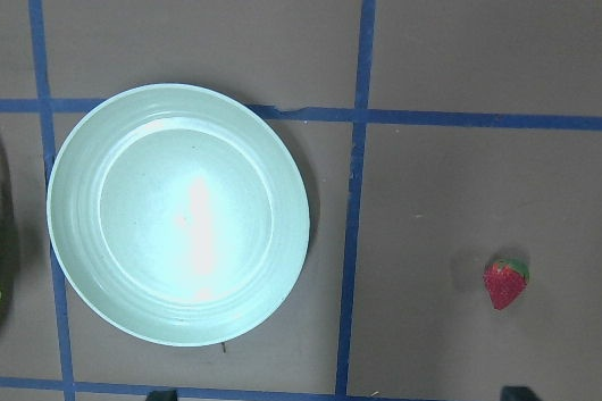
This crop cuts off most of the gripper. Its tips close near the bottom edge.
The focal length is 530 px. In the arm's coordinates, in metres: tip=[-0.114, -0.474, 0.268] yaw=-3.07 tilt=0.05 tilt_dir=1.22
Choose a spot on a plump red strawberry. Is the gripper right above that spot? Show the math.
Plump red strawberry: at (507, 277)
Going straight down, the gripper lands at: (329, 233)
Offset right in the picture ≈ 0.132 m
Offset up in the picture ≈ -0.031 m
Picture right, in the arm's axes = (cos(yaw), sin(yaw)) = (cos(-3.07), sin(-3.07)) = (-0.997, -0.072)
Picture up, in the arm's axes = (-sin(yaw), cos(yaw)) = (0.072, -0.997)
Move = offset right × picture right + offset up × picture up = 0.132 × (-0.997, -0.072) + (-0.031) × (0.072, -0.997) = (-0.134, 0.021) m
Goal = tip + move = (-0.114, -0.474) + (-0.134, 0.021) = (-0.248, -0.453) m
Distance to move = √((-0.134)² + 0.021²) = 0.136 m
Lined up (within 0.02 m)? 0.136 ≥ 0.02, so no
